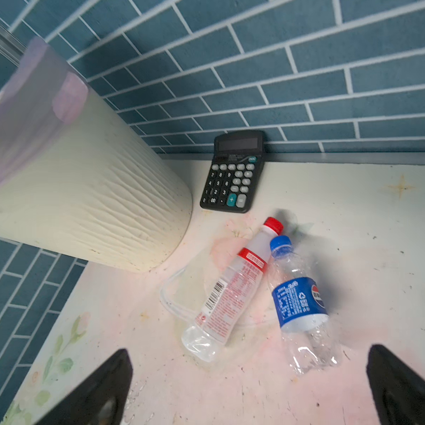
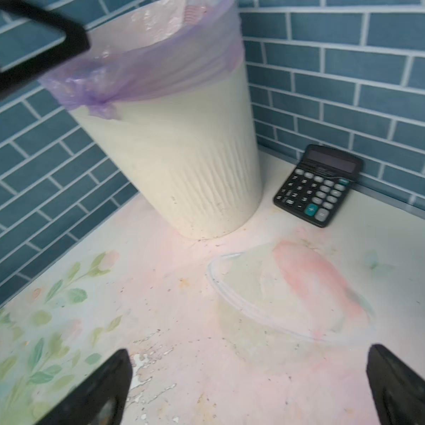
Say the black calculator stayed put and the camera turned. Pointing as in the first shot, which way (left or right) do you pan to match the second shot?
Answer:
left
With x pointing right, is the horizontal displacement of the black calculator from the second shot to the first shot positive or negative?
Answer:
negative
